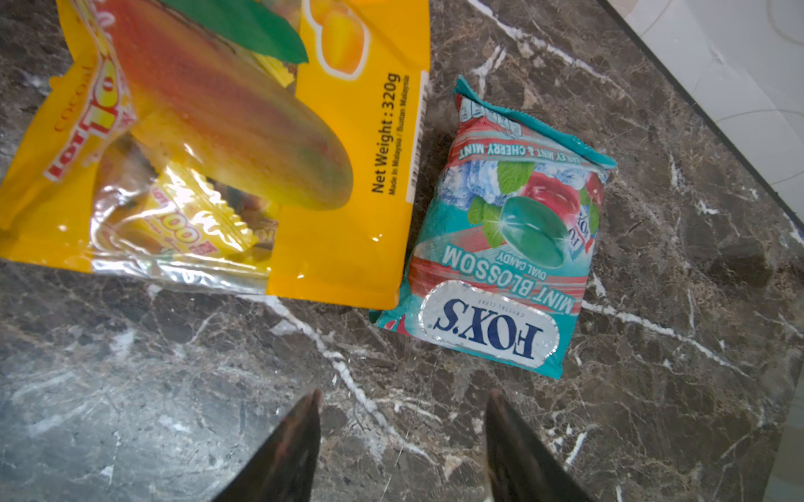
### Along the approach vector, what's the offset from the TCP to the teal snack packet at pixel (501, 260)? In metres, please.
~0.07 m

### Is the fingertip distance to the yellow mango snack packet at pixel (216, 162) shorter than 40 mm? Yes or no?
no

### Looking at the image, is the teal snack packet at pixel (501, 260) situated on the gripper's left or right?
right

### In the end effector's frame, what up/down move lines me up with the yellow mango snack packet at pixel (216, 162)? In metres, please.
up: 0.07 m

